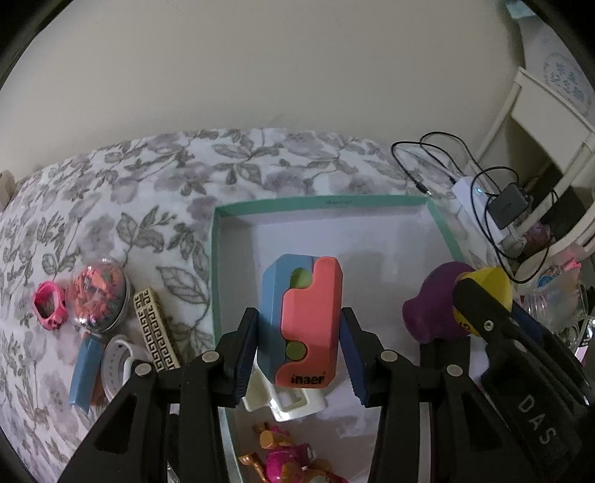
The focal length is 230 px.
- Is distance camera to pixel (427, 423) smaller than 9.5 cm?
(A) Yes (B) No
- B
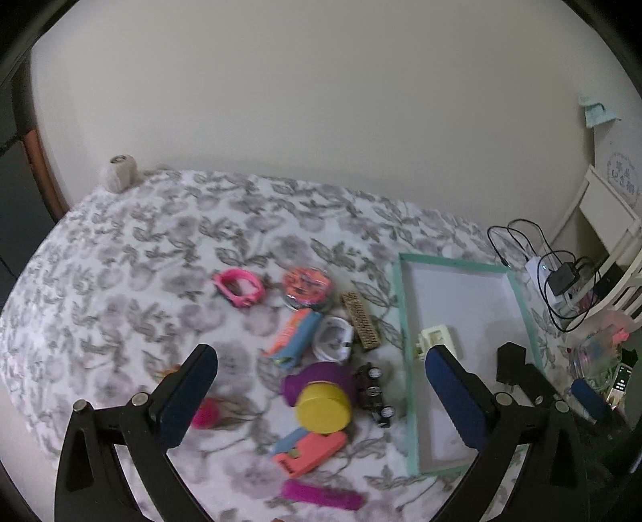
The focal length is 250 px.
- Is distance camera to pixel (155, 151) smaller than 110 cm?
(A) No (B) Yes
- B
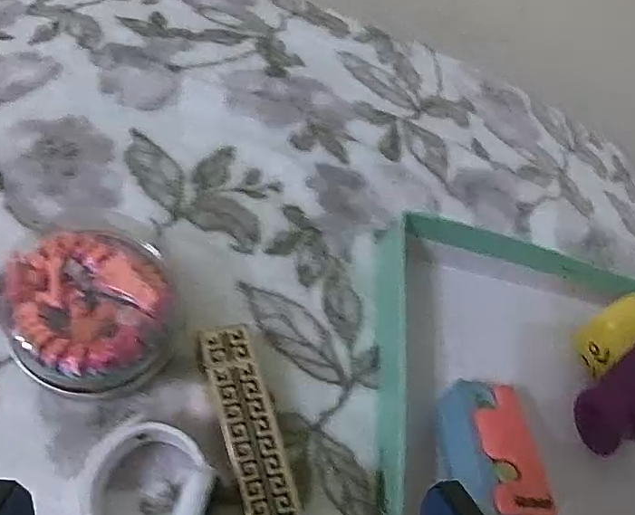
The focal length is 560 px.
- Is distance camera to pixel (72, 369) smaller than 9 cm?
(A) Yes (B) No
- B
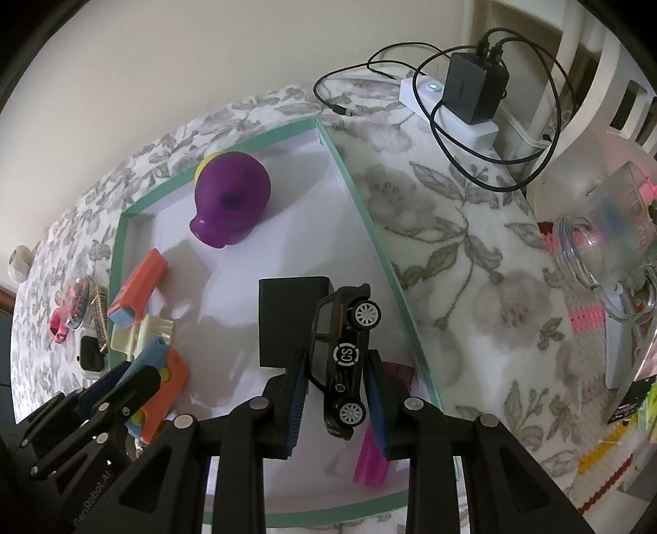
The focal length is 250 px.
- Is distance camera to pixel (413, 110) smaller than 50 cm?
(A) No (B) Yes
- B
